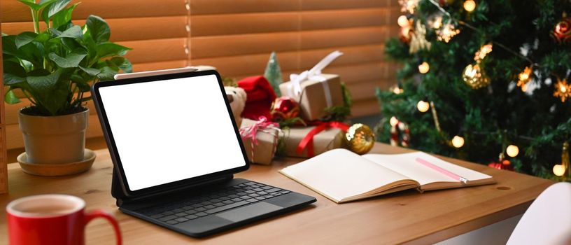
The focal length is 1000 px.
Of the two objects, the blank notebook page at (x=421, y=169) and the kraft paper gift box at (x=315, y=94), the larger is the blank notebook page.
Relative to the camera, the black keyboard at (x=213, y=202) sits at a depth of 1.49 m.
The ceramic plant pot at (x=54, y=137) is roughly 0.10 m across.
